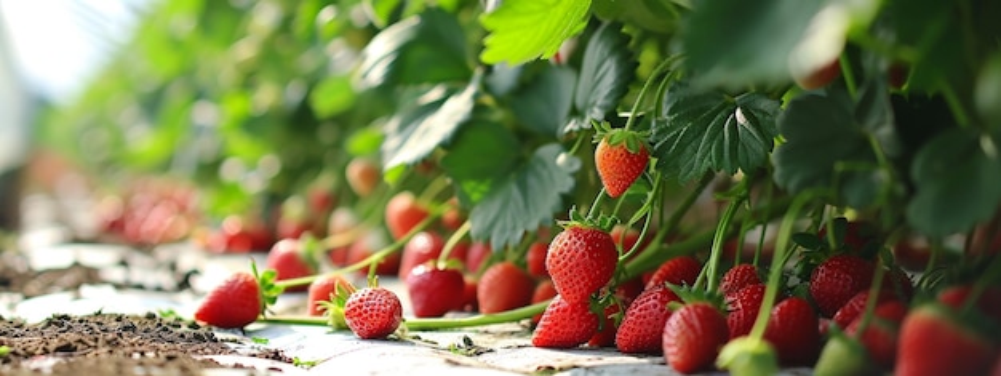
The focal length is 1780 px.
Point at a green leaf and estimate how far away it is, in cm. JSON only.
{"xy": [712, 132], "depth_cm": 77.9}
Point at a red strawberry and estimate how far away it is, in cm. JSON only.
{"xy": [581, 261], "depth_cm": 78.1}
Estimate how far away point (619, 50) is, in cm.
86.3
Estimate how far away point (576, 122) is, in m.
0.882
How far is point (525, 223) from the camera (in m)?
0.886
